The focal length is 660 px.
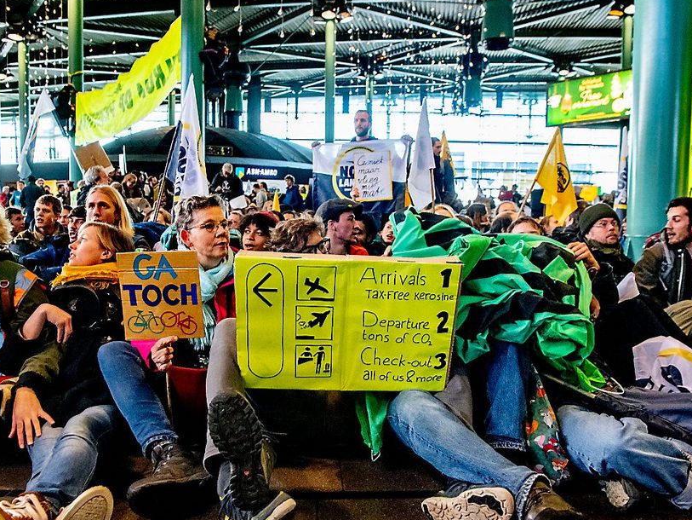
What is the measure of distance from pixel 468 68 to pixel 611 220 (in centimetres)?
1678

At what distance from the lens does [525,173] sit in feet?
113

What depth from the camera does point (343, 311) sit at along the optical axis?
2479 mm

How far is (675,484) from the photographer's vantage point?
246cm

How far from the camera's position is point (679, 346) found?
301 cm

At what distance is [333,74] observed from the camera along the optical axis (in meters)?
19.4

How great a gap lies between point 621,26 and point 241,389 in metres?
22.5

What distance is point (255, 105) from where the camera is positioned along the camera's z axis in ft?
103

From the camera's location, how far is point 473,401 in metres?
2.74

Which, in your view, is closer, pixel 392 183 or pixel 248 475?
pixel 248 475

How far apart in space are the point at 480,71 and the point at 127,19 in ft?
34.9

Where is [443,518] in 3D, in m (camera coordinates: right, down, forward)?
(0.32, 0.87, 2.24)

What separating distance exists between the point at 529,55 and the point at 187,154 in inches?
910

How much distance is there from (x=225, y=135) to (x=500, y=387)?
21804 millimetres

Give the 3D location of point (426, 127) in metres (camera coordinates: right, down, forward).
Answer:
(0.72, -1.19, 5.98)

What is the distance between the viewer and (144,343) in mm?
2821

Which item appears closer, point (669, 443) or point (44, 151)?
point (669, 443)

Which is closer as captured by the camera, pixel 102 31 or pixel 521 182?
pixel 102 31

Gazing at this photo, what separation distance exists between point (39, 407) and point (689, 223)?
383 centimetres

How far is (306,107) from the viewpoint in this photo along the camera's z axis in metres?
34.7

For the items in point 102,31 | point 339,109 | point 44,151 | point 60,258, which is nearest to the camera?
point 60,258

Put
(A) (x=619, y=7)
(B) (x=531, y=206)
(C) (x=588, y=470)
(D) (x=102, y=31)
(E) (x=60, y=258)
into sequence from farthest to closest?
(D) (x=102, y=31)
(A) (x=619, y=7)
(B) (x=531, y=206)
(E) (x=60, y=258)
(C) (x=588, y=470)

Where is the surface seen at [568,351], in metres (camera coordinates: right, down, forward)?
(0.86, 0.36, 2.62)
